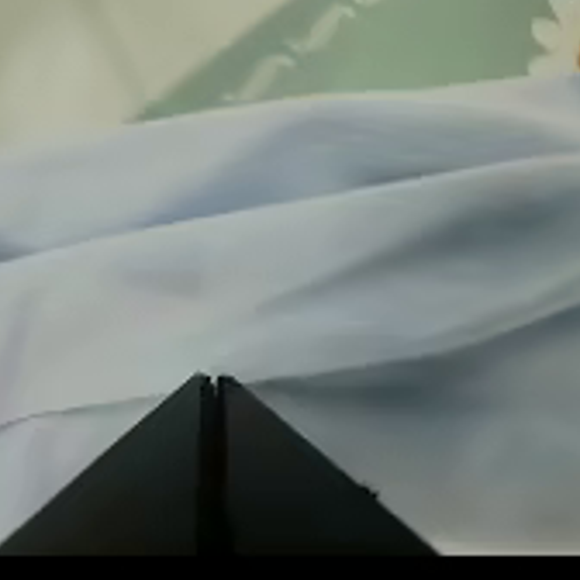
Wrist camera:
The camera is separated from pixel (112, 129) by 26.8 cm.
Between pixel (416, 74) and pixel (246, 84), the greater distance from the camera belongs to pixel (416, 74).
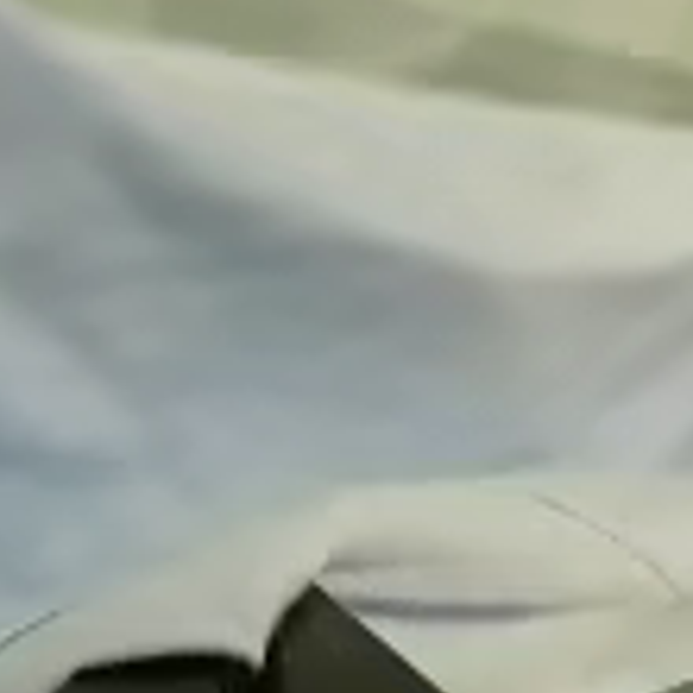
The camera is separated from pixel (274, 9) by 26.9 cm.
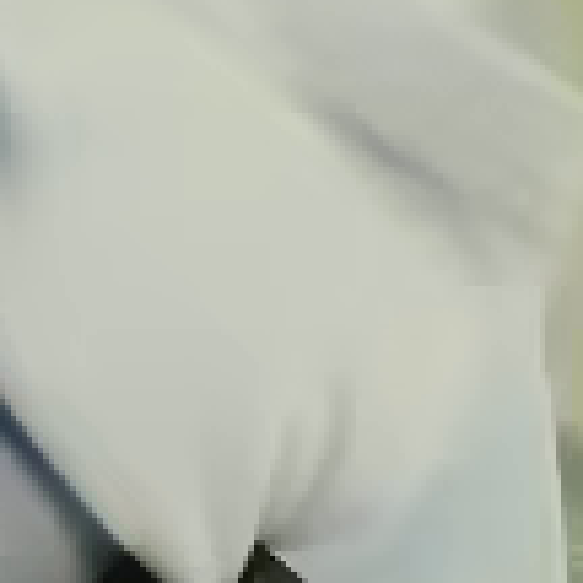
The camera is separated from pixel (537, 35) by 25.2 cm.
